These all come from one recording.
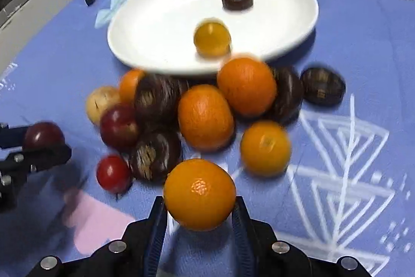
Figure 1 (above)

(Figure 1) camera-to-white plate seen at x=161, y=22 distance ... 0.276 metres
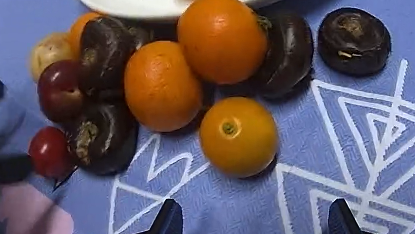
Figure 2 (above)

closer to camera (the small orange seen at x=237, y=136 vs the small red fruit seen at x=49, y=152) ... The small orange
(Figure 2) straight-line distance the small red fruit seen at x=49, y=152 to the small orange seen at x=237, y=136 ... 0.112 metres
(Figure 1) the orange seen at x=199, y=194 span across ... 0.035 metres
